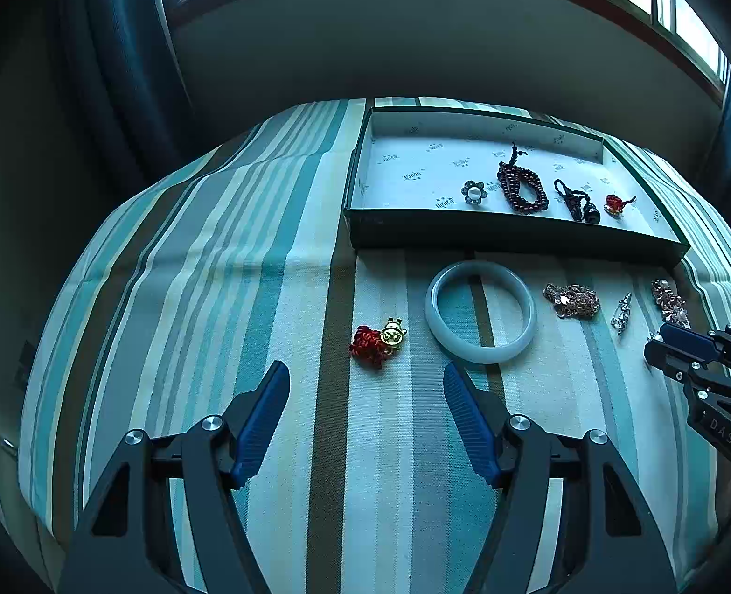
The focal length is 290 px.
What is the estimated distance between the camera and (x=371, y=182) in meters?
0.25

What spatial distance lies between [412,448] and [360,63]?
799 mm

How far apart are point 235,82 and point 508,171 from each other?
788 millimetres

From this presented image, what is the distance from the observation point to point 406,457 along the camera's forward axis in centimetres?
12.3

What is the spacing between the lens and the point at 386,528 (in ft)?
0.34

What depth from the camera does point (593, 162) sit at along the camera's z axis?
269 mm

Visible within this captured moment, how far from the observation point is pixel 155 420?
0.14m

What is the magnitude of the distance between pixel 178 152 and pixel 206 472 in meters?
0.81

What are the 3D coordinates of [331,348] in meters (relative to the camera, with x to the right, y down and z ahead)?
(-0.019, 0.029, 0.161)

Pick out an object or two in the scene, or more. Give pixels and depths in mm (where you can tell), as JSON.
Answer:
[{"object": "pearl ring", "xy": [475, 192]}, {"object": "shallow box", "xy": [507, 233], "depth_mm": 172}, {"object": "red-and-gold charm", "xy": [379, 343], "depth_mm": 148}, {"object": "red knot charm", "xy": [617, 204]}, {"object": "crystal brooch", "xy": [622, 312]}, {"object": "black pendant", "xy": [591, 214], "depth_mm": 190}]

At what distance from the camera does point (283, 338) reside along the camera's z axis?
167 millimetres

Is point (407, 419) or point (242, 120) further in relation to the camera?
point (242, 120)

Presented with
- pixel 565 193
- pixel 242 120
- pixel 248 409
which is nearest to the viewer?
pixel 248 409

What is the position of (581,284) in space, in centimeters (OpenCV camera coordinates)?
(15.7, -0.8, 16.6)

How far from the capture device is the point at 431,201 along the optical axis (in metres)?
0.23

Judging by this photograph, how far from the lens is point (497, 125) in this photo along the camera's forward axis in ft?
0.93

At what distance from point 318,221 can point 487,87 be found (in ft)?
2.35
